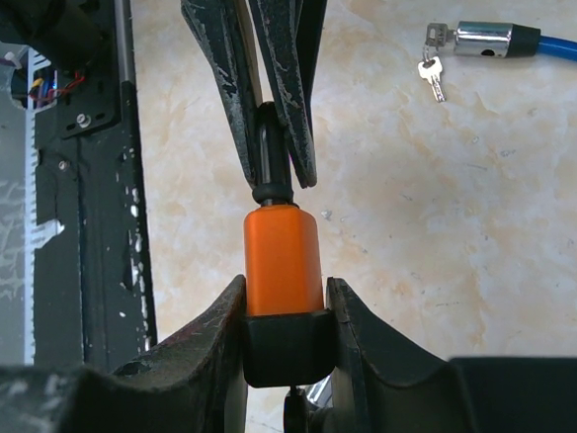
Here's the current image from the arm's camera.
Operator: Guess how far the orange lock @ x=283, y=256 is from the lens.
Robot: Approx. 3.9 inches
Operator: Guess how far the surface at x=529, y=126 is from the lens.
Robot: Approx. 12.5 inches
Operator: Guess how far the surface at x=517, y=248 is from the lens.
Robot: Approx. 11.7 inches
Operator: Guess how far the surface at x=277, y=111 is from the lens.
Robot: Approx. 4.5 inches
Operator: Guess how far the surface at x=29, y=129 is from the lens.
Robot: Approx. 18.6 inches
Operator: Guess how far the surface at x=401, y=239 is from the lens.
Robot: Approx. 12.7 inches
